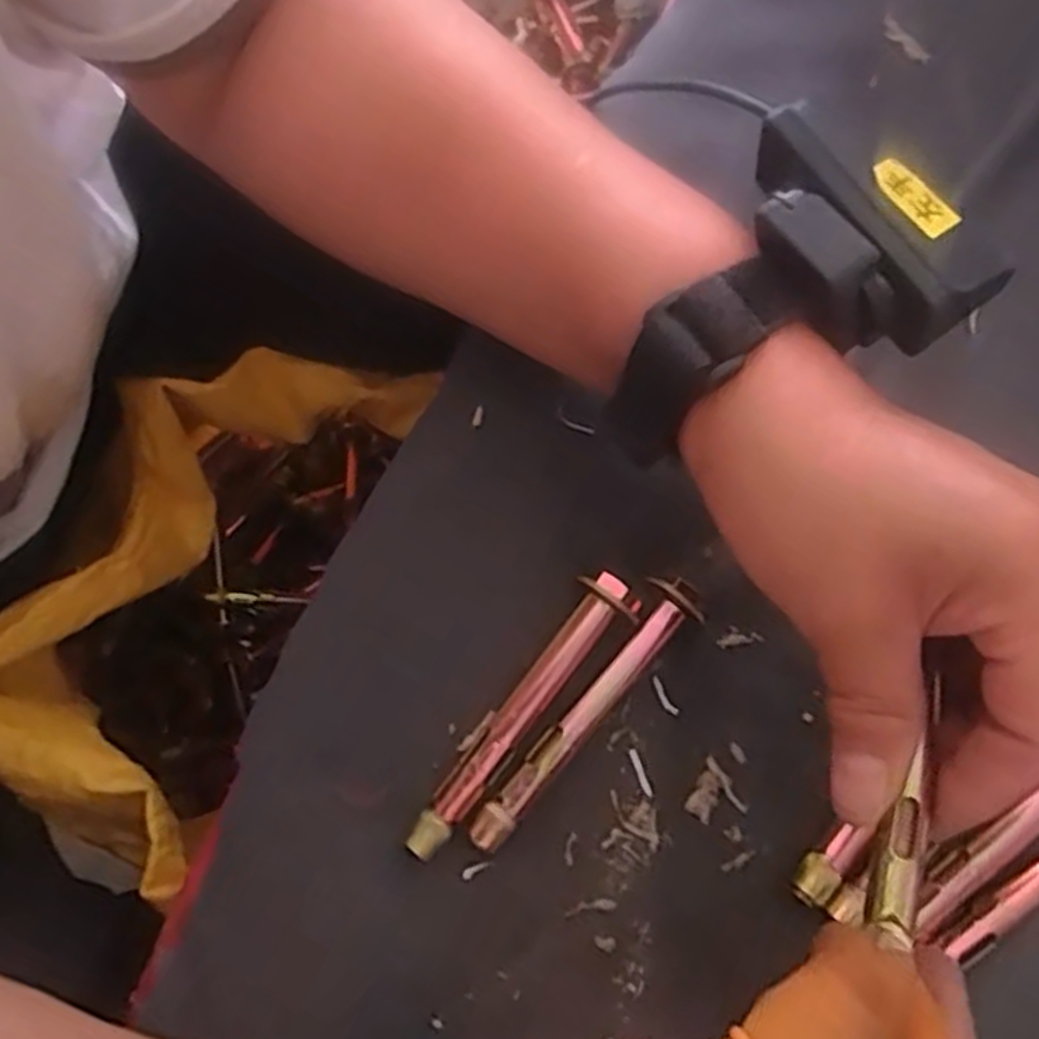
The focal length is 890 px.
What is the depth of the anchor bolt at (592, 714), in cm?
28.3
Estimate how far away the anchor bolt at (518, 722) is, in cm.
28.0
